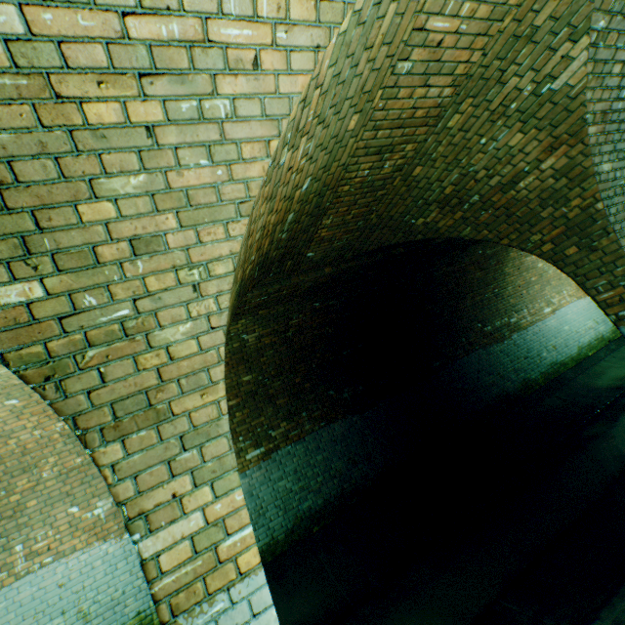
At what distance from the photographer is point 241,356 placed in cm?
617

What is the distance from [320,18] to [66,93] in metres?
1.17

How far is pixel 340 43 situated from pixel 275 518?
22.8 feet

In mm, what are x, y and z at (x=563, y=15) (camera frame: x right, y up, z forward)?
(1834, 2169, 2279)

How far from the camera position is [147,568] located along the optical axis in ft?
4.71

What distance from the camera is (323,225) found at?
3885mm

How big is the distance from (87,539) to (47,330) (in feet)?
18.9

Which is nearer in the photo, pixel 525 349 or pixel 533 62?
pixel 533 62

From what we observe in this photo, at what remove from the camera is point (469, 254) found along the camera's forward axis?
321 inches

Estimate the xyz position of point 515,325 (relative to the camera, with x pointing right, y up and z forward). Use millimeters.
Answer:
(6155, -400, 9492)

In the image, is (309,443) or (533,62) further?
(309,443)

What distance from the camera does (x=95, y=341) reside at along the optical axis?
4.93 feet

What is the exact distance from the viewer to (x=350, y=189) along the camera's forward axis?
3.42 m

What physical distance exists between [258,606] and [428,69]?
3.56m

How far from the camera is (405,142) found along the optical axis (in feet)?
10.0

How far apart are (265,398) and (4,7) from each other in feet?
20.4

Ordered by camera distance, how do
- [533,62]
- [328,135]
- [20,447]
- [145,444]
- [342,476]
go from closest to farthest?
[145,444], [328,135], [533,62], [20,447], [342,476]

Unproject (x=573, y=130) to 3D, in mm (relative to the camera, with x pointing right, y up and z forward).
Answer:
(2496, 1740, 2986)

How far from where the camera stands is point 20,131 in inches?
47.6

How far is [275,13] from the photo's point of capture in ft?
4.60

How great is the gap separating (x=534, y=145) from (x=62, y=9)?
3840mm

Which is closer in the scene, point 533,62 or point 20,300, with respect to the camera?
point 20,300

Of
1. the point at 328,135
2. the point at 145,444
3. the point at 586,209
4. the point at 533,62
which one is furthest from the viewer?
the point at 586,209
